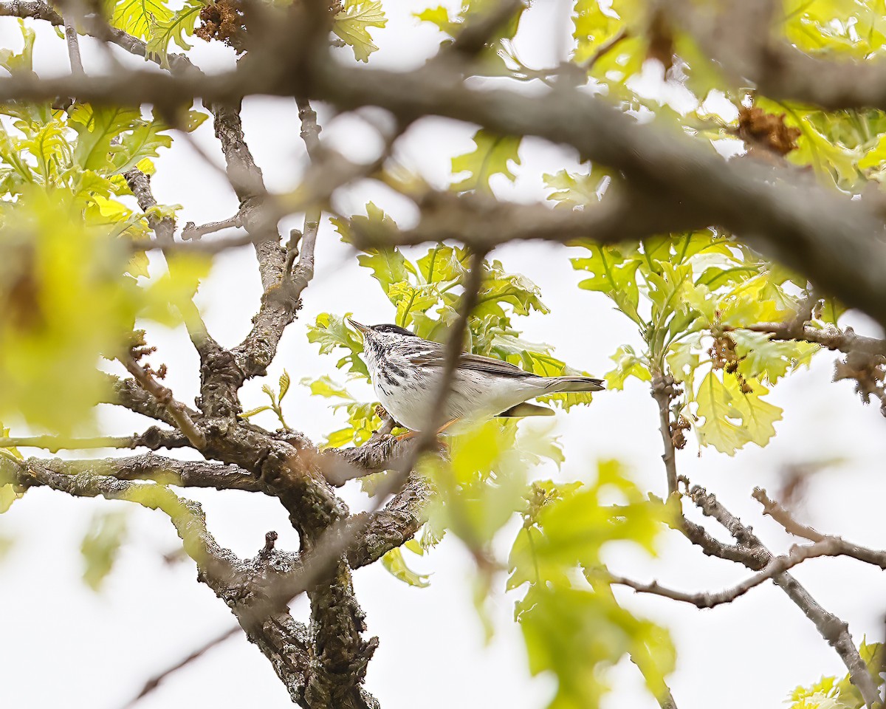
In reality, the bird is 4.2 cm wide.
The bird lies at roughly 71.4 cm from the camera.
